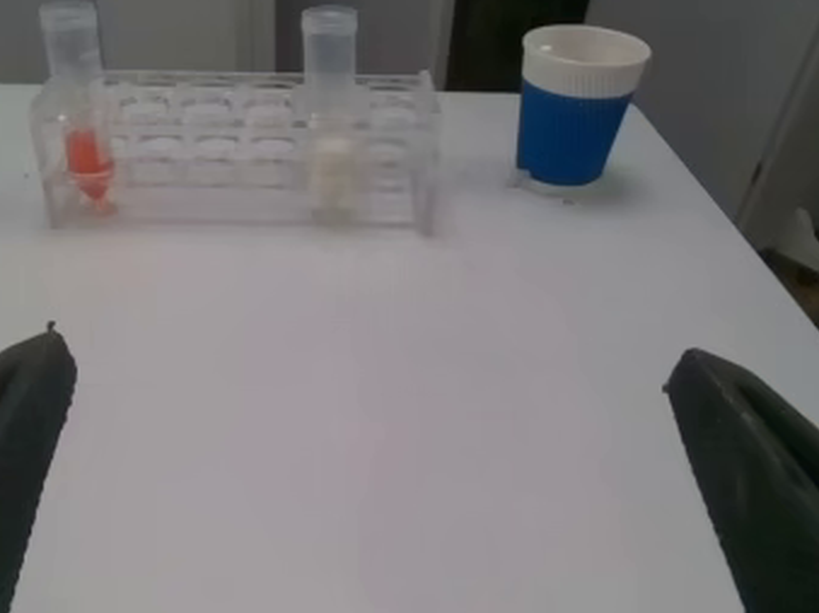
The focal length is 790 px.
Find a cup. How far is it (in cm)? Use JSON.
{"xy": [583, 59], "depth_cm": 49.5}
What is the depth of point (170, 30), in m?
1.189
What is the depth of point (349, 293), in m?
0.435
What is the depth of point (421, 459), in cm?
34.2
